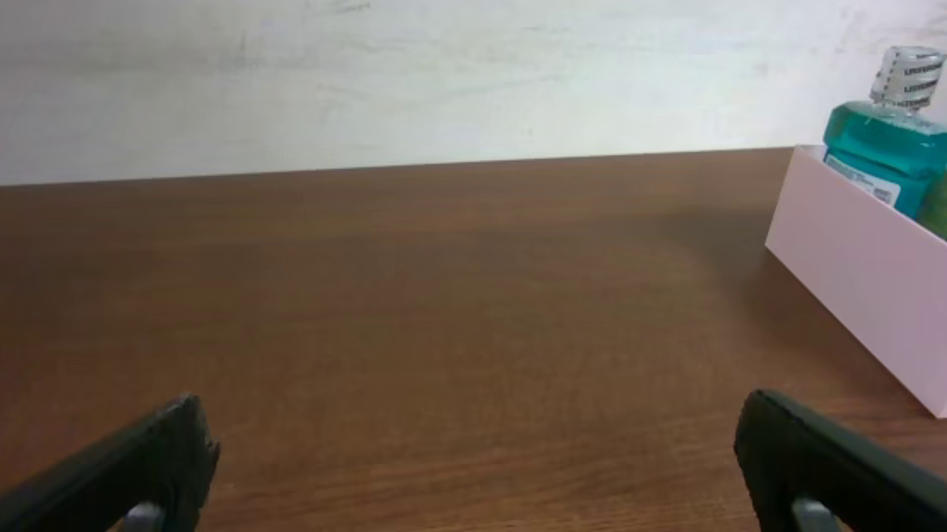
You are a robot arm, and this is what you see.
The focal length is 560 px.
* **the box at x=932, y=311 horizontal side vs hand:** right
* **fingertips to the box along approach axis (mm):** 190
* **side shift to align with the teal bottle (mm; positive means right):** 265
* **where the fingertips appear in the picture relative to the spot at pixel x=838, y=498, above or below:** above
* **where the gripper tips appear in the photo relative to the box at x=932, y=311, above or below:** below
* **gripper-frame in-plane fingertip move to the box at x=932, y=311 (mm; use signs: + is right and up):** [258, -109]
